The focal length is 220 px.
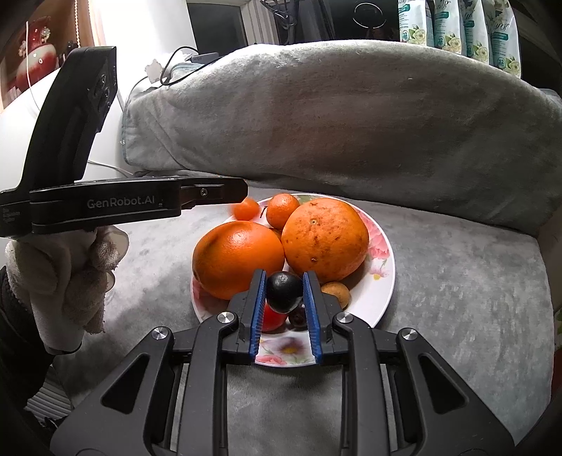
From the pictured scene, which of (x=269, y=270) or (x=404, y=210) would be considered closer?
(x=269, y=270)

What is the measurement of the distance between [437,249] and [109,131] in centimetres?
67.2

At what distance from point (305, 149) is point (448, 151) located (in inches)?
6.70

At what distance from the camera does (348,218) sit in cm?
16.1

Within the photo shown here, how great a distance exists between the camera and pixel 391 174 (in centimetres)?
22.8

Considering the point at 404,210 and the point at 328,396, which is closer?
the point at 328,396

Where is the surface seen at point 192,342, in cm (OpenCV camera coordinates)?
(-3.3, 4.4, 6.5)

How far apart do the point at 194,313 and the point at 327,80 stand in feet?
0.89

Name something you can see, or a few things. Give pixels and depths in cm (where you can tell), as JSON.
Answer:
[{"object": "dark plum", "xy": [284, 292], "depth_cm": 11.2}, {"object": "flowered plate", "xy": [383, 280], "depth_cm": 15.3}, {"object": "brownish small fruit", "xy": [337, 294]}, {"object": "red fruit", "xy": [272, 317], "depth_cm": 14.6}]

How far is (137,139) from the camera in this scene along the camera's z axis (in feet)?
1.29

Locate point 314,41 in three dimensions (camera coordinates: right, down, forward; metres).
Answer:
(0.153, -0.849, 0.750)

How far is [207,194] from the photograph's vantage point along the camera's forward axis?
13.4cm

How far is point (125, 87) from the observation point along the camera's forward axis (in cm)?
35.9

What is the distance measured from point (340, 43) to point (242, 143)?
0.18m

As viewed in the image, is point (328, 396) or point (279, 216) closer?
point (328, 396)

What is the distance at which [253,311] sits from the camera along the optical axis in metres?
0.08

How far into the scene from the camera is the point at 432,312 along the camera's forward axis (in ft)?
0.47

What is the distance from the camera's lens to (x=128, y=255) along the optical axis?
0.871 ft
